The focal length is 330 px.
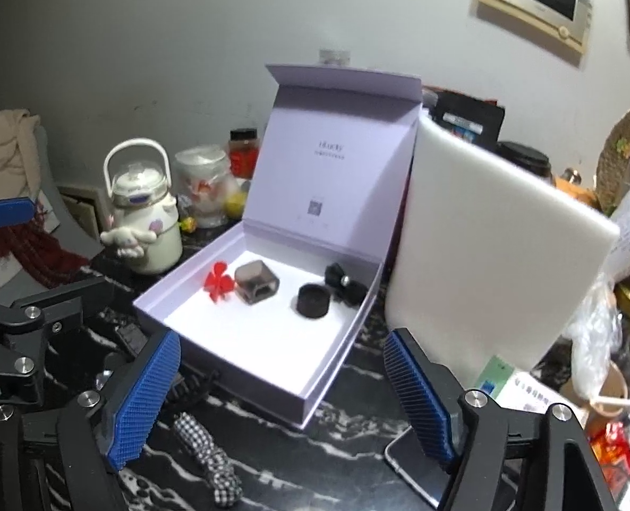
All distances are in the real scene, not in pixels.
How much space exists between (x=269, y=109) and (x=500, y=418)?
2.250 ft

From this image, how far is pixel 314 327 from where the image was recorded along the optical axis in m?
0.399

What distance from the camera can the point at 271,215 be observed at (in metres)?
0.475

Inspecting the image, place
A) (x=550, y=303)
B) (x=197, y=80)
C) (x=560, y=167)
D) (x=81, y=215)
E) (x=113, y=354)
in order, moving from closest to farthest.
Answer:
(x=550, y=303) < (x=113, y=354) < (x=560, y=167) < (x=197, y=80) < (x=81, y=215)

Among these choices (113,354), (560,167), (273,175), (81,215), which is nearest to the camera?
(113,354)

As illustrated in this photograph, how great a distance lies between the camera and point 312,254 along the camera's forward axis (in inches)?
18.31

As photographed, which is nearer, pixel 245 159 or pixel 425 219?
pixel 425 219

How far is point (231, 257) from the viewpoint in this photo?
486 mm

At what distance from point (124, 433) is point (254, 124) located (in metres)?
0.694

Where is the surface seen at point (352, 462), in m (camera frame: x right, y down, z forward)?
(0.040, 0.193, 0.260)

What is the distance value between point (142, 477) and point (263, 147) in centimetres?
46.1

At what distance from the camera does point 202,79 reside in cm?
63.6

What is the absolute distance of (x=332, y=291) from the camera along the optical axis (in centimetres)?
45.2

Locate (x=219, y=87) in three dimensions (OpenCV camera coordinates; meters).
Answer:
(-0.208, -0.376, 0.638)

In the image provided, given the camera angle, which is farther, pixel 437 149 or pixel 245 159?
pixel 245 159

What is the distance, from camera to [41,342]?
0.279 feet

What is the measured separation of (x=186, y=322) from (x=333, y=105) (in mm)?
362

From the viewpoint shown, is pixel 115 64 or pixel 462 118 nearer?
pixel 462 118

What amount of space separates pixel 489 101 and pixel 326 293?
46.0cm

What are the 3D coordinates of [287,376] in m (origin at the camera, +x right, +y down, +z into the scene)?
(-0.028, 0.131, 0.337)

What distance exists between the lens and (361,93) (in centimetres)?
42.2

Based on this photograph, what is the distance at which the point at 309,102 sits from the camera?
45.0cm

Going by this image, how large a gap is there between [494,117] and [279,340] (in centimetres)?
37.7
